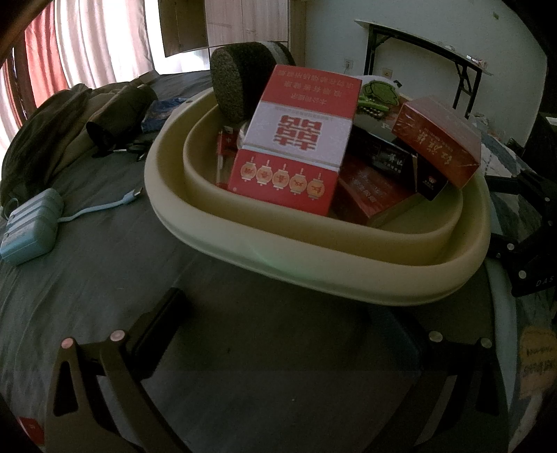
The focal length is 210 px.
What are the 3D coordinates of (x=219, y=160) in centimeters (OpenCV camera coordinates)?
(-4.5, -5.3, 15.6)

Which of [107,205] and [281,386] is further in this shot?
[107,205]

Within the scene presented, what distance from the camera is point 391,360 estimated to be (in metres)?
0.09

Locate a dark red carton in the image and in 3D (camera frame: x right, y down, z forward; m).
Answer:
(438, 139), at (0.091, -0.050, 0.086)

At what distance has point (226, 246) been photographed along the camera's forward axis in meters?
0.08

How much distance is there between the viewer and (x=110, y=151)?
7.45 inches

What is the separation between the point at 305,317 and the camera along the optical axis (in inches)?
4.02

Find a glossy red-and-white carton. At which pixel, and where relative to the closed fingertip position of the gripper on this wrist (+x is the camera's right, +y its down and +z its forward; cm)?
(296, 139), offset (1.0, -8.0, -2.9)

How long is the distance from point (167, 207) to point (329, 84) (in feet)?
0.35

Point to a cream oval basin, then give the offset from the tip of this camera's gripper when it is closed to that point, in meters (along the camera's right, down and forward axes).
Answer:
(313, 251), offset (0.013, -0.027, -0.060)

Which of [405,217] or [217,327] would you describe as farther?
[405,217]

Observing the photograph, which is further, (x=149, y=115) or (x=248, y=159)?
(x=149, y=115)

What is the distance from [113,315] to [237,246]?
0.331ft

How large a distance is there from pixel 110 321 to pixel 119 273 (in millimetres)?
34

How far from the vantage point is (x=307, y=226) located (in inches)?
3.48

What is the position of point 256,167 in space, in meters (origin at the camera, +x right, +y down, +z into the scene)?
(-0.010, -0.031, 0.105)

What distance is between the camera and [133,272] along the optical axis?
0.372ft

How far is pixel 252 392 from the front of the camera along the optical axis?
0.08m

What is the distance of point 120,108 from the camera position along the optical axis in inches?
7.03

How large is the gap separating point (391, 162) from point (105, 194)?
0.24 metres
